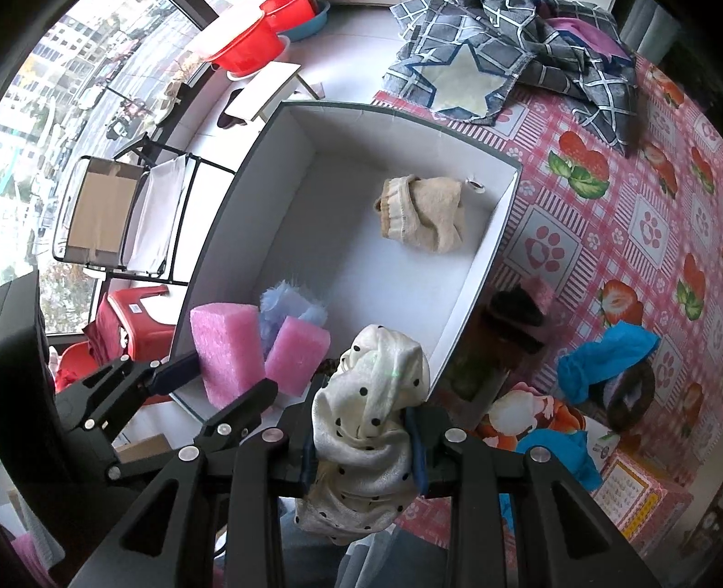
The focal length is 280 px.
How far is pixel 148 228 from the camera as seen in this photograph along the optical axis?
2.555ft

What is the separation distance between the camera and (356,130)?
0.721ft

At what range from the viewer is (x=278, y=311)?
232 millimetres

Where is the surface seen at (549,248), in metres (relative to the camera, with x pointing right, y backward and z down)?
(0.188, -0.235, -0.048)

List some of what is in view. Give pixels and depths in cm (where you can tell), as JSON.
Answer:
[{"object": "beige sock", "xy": [422, 220], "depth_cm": 22.6}, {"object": "grey checked cloth", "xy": [509, 65]}, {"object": "pink strawberry tablecloth", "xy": [637, 216]}, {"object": "cream polka-dot cloth", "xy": [372, 399], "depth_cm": 8.1}]

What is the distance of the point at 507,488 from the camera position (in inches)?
2.38

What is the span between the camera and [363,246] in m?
0.274

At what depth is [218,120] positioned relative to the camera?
1001 millimetres

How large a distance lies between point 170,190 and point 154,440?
47.58 inches

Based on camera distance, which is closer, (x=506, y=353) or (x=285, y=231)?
(x=506, y=353)

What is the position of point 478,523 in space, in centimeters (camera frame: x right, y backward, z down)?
(2.6, -4.3, 5.1)

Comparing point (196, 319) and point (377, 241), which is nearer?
point (196, 319)

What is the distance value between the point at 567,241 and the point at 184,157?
1015 millimetres

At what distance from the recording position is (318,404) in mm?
84

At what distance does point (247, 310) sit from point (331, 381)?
0.080 meters

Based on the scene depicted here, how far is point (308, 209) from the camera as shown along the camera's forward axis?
28.9cm

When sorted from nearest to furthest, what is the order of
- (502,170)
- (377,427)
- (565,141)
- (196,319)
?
(377,427) → (196,319) → (502,170) → (565,141)

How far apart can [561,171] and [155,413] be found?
1.701 m
